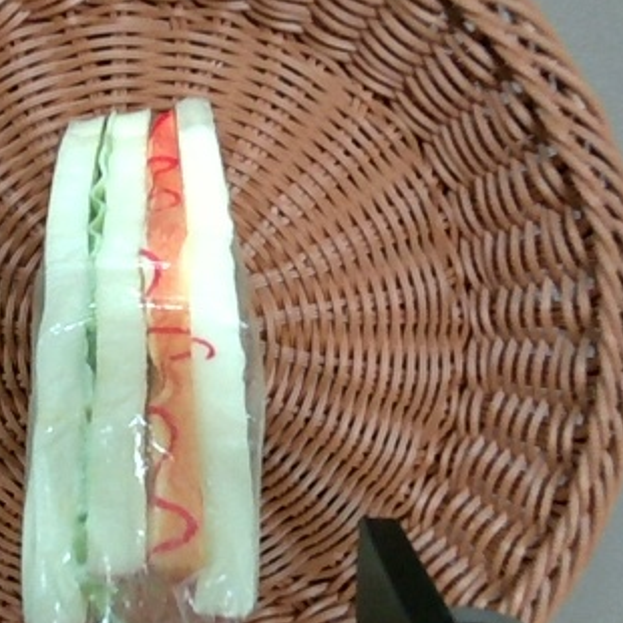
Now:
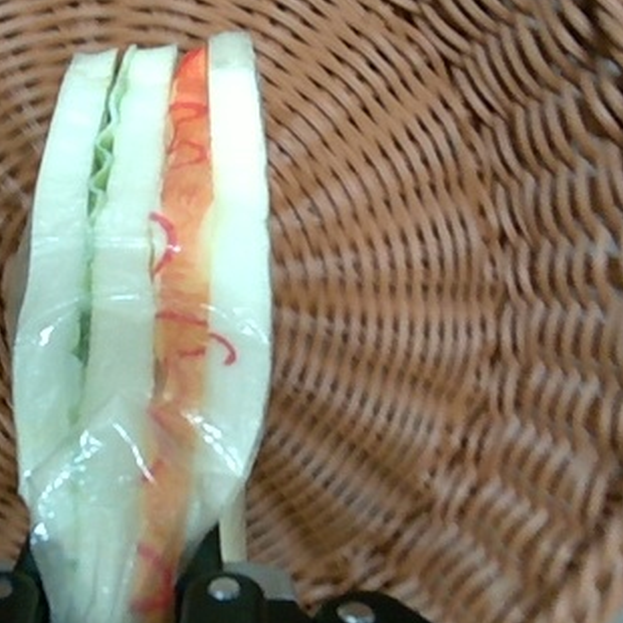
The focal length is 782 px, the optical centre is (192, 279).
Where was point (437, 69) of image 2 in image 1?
[410, 144]
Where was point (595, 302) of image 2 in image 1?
[543, 339]
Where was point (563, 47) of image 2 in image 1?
[511, 132]
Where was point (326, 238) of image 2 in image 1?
[319, 285]
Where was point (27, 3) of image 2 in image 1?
[66, 90]
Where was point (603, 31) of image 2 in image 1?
[541, 123]
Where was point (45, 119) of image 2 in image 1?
hidden
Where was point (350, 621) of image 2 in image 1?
on the gripper
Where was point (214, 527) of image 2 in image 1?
moved
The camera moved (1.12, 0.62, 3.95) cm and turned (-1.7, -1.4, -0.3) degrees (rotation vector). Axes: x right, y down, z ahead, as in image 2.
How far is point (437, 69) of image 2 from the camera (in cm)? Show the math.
In image 1: (410, 144)
Lens distortion: small
Corrected for the turn = (410, 144) rotated by (1.7, 1.4, 0.3) degrees = (433, 120)
Disparity in y = 120 - 69 = 51 px
Pixels from centre = 120 - 279 = -159 px
Depth = (focal length × move down - pixels from centre × move ahead) / disparity = (782 × 0.62 - (-159) × 3.95) / 51 = (484.84 - (-628.05)) / 51 = 1112.89 / 51 = 21.8 cm
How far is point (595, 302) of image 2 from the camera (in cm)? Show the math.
In image 1: (543, 339)
Lens distortion: small
Corrected for the turn = (543, 339) rotated by (1.7, 1.4, 0.3) degrees = (565, 318)
Disparity in x = 565 - 595 = -30 px
Pixels from centre = 565 - 192 = 373 px
Depth = (focal length × move right - pixels from centre × move ahead) / disparity = (782 × 1.12 - 373 × 3.95) / (-30) = (875.84 - 1473.35) / (-30) = -597.51 / (-30) = 19.9 cm
